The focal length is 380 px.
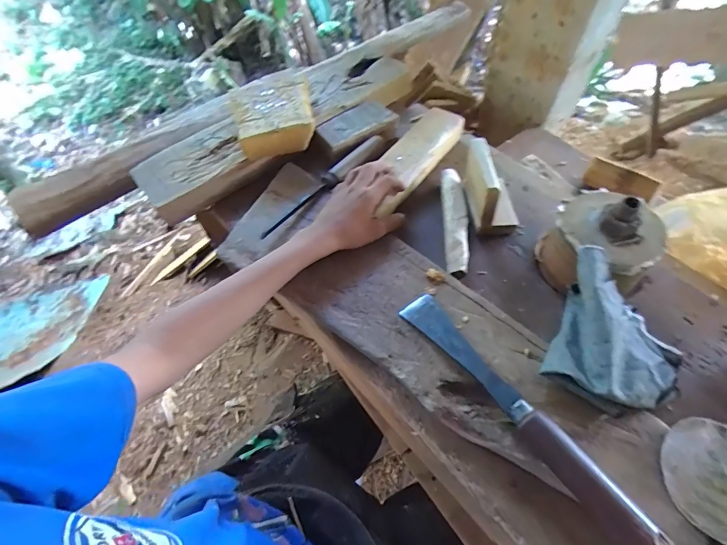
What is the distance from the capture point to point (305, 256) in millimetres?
416

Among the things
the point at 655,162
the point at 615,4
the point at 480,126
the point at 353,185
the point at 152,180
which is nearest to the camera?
the point at 353,185

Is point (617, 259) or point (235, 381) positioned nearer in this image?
point (617, 259)

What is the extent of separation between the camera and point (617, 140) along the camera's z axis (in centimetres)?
203.1

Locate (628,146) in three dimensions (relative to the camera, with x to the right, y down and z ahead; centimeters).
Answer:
(140.1, -66.4, 200.1)

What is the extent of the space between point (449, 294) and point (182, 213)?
0.372 m

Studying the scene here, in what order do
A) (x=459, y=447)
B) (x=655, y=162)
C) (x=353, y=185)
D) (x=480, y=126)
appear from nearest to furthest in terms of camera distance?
(x=459, y=447)
(x=353, y=185)
(x=480, y=126)
(x=655, y=162)

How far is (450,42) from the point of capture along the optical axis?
38.38 inches

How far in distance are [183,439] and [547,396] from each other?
3.594ft

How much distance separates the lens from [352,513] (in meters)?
0.375

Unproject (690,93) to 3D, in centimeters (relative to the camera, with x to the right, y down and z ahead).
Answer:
(154.3, -84.7, 179.0)

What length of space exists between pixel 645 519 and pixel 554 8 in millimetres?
677

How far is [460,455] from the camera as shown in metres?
0.350

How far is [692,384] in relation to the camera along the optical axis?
369mm

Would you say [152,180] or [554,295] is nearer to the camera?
[554,295]

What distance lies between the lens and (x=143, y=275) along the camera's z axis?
6.570 feet

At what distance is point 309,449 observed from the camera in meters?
0.458

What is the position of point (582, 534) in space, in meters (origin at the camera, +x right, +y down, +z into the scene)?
(0.179, 0.214, 0.309)

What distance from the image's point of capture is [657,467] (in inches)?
12.25

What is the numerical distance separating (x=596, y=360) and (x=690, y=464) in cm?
10.4

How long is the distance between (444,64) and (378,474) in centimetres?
111.8

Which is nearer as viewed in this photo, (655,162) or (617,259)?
(617,259)

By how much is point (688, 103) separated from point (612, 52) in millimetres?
470
